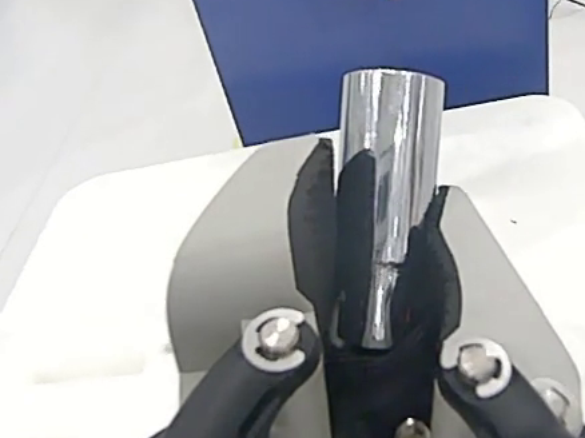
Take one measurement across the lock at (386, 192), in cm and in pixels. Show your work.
True size ~ 5.2 cm
Endpoints: (376, 346), (395, 69)
Size in pixels = sqrt((395 - 376)**2 + (346 - 69)**2) = 278 px
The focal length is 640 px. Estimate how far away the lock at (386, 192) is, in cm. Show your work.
Distance from the camera = focal length * true size / size in pixels = 640 * 5.2 / 278 = 12.0 cm
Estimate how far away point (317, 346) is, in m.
0.086
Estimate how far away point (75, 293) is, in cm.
59.1
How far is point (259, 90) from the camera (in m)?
0.794
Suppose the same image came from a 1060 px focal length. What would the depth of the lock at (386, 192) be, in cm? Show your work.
Distance from the camera = focal length * true size / size in pixels = 1060 * 5.2 / 278 = 19.8 cm
